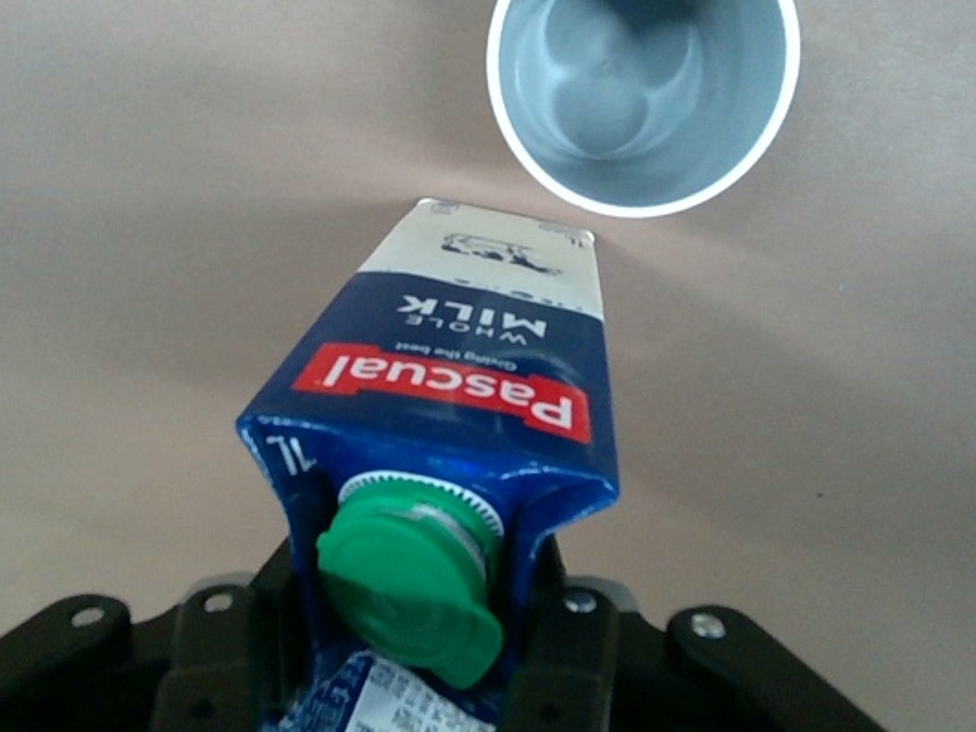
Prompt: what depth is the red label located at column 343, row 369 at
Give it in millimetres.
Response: Approximately 131 millimetres.

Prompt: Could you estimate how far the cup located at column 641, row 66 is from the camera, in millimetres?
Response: Depth: 278 millimetres.

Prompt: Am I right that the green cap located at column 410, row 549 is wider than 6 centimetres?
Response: no

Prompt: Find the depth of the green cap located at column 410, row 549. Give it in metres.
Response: Looks like 0.11 metres.

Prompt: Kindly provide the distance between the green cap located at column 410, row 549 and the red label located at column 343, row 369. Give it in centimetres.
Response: roughly 4 centimetres

